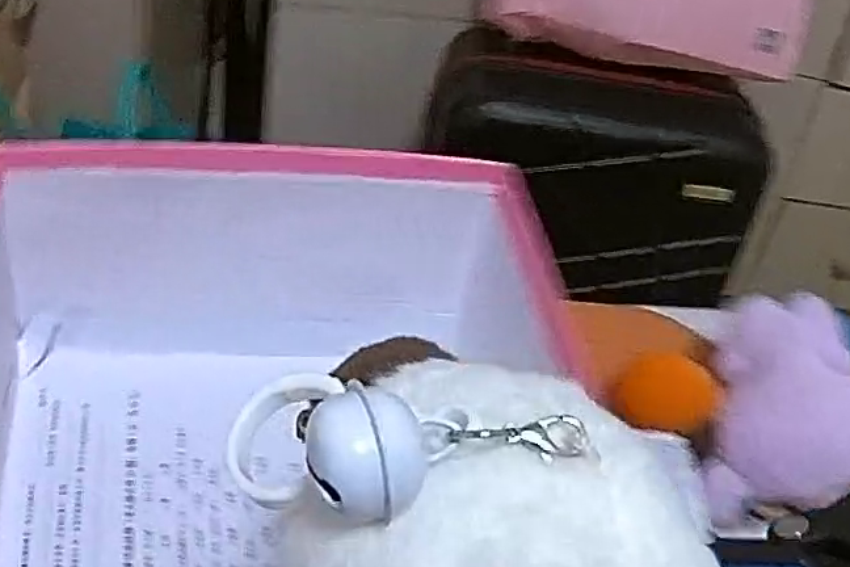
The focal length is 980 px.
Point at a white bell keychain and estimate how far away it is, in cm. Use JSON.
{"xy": [348, 465], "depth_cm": 13.4}
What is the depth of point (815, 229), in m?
1.335
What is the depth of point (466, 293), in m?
0.414
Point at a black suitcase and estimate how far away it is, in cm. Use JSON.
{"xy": [604, 160], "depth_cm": 94.5}
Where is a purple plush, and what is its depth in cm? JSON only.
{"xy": [800, 403], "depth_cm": 40.6}
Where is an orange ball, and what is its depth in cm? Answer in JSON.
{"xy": [663, 390], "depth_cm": 42.2}
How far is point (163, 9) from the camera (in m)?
1.123
